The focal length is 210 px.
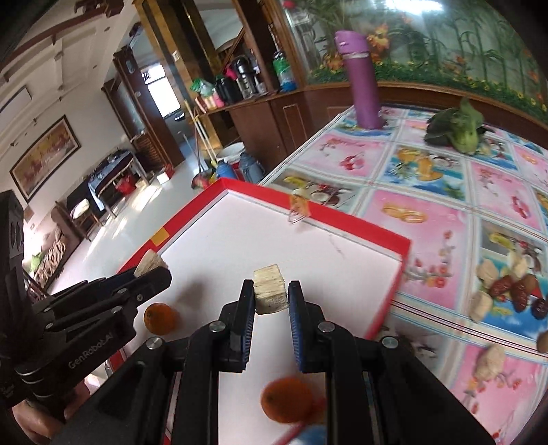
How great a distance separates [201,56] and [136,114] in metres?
2.506

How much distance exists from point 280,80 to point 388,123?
1.079m

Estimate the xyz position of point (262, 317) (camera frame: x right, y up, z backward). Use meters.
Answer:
(-0.007, -0.071, -0.163)

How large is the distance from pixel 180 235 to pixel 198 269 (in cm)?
7.8

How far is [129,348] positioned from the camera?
6.50 inches

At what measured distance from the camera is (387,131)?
13.65 inches

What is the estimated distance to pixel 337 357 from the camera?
0.060 metres

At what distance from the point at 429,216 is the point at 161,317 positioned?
289mm

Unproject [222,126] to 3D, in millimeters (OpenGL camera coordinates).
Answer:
(-473, 1019, -1820)

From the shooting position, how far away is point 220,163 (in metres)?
1.554

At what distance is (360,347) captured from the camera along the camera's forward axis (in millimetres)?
69

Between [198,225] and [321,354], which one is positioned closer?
[321,354]

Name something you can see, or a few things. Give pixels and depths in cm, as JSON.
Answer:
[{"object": "beige cube", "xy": [270, 289], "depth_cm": 10.9}, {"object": "red-rimmed white tray", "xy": [360, 229], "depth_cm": 18.0}]

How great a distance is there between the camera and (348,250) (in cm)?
18.8

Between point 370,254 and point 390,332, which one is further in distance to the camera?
point 370,254

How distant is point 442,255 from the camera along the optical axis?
0.150 metres

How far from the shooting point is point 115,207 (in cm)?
302.2

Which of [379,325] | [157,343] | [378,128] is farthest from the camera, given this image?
[378,128]
